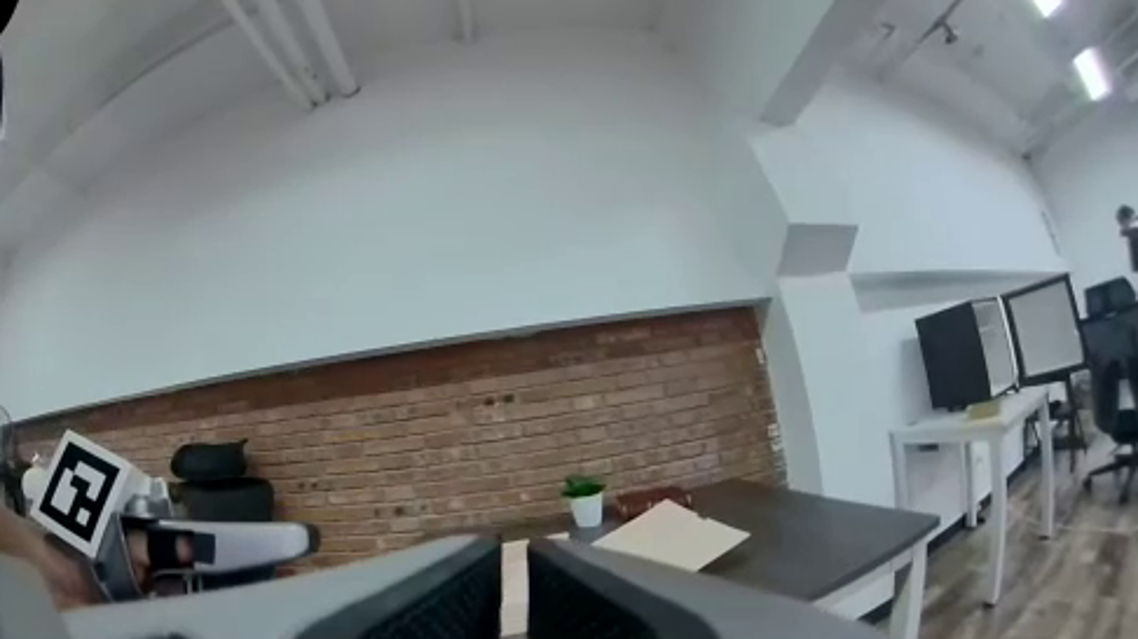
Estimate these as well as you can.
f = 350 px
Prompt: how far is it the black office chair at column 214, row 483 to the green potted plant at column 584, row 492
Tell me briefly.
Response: Looks like 137.5 cm.

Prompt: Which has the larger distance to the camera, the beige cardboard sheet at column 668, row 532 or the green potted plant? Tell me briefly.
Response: Probably the green potted plant.

